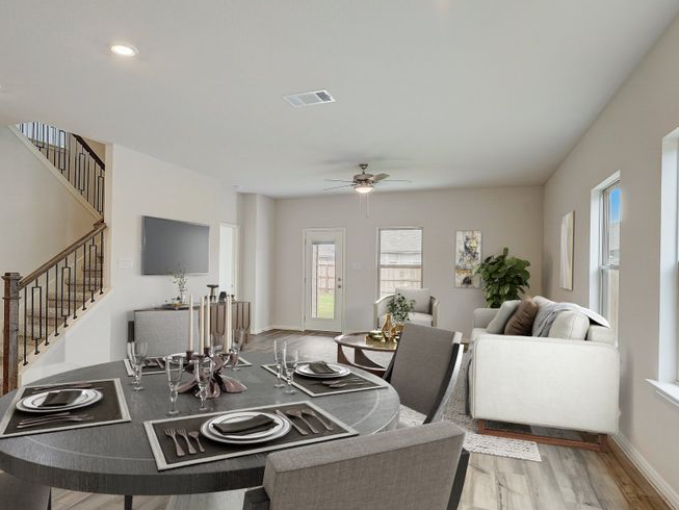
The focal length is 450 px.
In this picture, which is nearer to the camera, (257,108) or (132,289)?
(257,108)

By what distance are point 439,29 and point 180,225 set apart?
4362 mm

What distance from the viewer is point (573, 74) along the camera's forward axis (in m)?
3.21

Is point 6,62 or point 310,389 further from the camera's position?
point 6,62

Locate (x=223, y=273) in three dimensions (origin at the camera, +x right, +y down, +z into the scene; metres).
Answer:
(-2.05, 0.32, 7.78)

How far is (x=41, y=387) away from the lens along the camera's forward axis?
1.56 m

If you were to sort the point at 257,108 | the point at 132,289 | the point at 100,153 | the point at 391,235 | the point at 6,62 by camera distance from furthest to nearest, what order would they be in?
the point at 391,235 → the point at 100,153 → the point at 132,289 → the point at 257,108 → the point at 6,62

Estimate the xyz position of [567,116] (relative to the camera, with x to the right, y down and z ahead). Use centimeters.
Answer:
(197, -120, 406)

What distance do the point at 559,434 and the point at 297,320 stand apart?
5.70 meters

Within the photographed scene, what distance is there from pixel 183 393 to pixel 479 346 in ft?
7.87

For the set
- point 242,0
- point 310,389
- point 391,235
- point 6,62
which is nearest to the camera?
point 310,389

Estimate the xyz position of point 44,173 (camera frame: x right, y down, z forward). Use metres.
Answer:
(-3.59, -0.99, 5.32)

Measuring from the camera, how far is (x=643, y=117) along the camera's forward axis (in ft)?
9.80

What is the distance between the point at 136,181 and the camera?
17.1 feet

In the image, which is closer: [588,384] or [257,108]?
[588,384]

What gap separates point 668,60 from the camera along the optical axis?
2619mm

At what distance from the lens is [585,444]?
3.25 meters

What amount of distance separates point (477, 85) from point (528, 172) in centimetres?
341

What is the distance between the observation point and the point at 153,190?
5494 mm

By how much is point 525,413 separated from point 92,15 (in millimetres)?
3713

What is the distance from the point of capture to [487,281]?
6912mm

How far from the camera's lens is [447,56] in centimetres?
292

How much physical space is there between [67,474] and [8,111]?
412 cm
